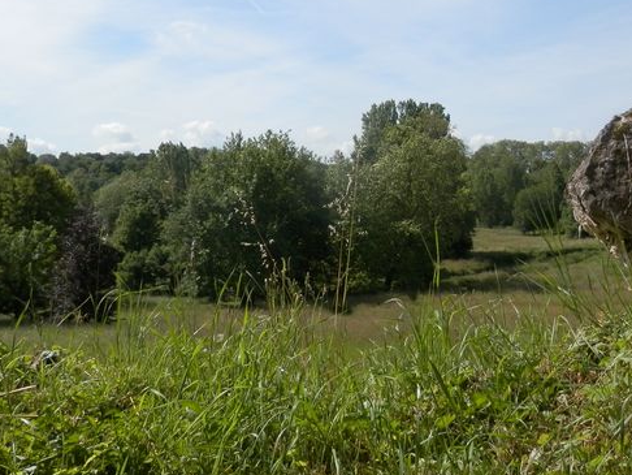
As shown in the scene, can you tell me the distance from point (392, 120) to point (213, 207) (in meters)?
14.8

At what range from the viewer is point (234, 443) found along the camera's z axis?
338cm

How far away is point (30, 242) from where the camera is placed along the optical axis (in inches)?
582

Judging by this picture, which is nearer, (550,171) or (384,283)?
(550,171)

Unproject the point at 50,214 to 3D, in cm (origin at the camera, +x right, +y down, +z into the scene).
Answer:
(-873, -83, 2739)

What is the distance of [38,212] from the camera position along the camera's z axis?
27571 mm

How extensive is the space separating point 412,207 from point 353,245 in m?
8.92

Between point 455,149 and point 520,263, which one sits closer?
point 520,263

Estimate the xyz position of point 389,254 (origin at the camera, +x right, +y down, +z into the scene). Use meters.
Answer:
(1.07, 0.24, 11.56)

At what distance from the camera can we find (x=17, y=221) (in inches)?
1067

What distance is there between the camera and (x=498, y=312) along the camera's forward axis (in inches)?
189

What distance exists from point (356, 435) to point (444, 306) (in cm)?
139

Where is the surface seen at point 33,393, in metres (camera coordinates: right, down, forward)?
(-1.23, 0.68, 3.72)

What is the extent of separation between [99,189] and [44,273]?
1755cm

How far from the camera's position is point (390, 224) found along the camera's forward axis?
10.8m

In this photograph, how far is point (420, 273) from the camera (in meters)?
7.35

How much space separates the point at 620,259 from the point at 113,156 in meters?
30.7

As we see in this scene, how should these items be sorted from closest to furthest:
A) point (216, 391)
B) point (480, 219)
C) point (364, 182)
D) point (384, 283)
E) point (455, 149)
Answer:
point (216, 391), point (364, 182), point (384, 283), point (480, 219), point (455, 149)

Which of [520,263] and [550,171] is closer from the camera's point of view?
[520,263]

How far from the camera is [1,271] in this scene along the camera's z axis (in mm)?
11493

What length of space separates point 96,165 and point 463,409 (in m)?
30.5

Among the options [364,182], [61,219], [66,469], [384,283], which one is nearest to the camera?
[66,469]

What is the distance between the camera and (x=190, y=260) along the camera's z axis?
5.02m
